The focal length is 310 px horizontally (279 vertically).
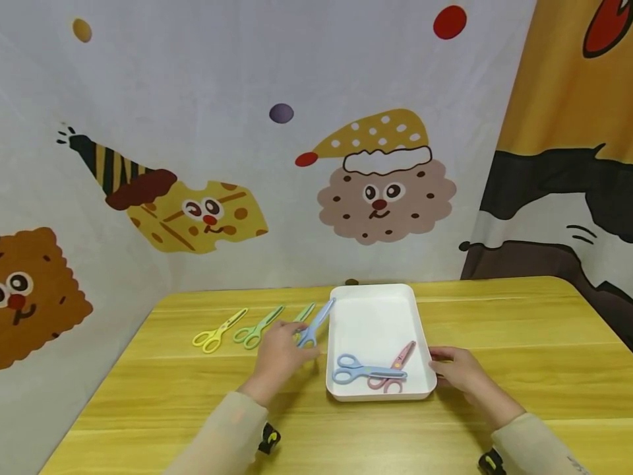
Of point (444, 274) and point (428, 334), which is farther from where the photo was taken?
point (444, 274)

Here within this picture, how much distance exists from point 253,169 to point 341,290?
35.2cm

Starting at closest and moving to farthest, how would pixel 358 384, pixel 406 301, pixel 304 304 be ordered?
pixel 358 384, pixel 406 301, pixel 304 304

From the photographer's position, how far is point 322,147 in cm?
52.5

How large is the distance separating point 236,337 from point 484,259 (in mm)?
595

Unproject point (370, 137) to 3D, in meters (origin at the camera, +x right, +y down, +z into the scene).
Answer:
(0.091, -0.184, 0.508)

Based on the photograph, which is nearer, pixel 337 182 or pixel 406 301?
pixel 337 182

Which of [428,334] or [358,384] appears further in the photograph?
[428,334]

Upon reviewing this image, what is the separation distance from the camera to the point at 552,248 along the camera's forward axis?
2.219 feet

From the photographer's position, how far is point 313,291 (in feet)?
2.527

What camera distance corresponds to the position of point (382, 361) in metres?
0.573

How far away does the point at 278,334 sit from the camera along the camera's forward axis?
20.39 inches

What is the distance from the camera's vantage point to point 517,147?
1.698 ft

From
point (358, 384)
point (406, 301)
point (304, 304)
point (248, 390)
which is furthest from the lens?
point (304, 304)

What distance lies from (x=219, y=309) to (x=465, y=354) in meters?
0.541

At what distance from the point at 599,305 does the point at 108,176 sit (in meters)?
1.039

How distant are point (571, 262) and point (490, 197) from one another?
0.314 metres

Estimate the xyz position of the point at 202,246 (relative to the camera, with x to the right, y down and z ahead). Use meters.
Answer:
(-0.251, 0.023, 0.712)

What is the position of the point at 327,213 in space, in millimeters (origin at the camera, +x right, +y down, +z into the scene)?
(24, -54, 621)

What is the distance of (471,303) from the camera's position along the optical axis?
69.0 cm

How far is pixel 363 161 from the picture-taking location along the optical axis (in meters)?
0.540

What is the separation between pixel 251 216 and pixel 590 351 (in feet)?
2.373

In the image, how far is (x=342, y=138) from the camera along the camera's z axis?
51.0cm
